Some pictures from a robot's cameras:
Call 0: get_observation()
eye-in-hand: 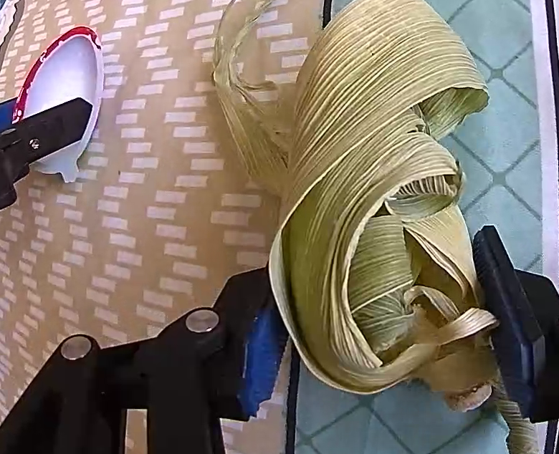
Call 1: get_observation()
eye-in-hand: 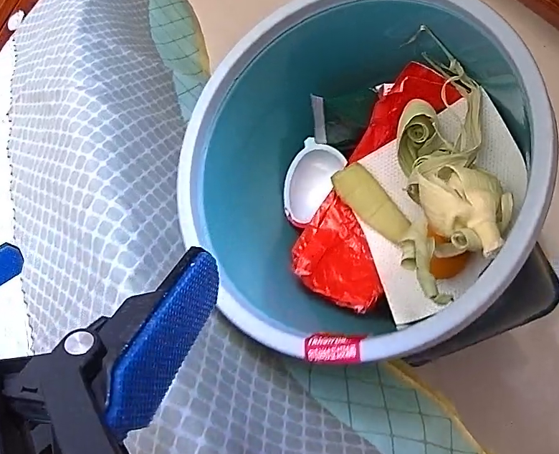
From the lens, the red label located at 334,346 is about 0.21 m away.
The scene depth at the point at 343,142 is 0.35 m.
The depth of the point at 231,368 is 0.25 m.
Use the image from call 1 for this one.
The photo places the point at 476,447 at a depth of 0.28 m.
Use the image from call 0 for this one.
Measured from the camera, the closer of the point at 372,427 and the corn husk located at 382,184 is the corn husk located at 382,184.
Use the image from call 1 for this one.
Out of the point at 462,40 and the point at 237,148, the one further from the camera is the point at 237,148.
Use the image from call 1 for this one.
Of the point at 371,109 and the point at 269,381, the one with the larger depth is the point at 371,109.
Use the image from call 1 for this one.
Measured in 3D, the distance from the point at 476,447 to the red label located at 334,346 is 0.17 m.
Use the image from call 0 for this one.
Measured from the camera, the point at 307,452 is 0.14 m away.
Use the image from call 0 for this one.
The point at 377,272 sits 0.09 m from the camera.
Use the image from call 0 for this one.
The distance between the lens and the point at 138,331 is 0.18 m.
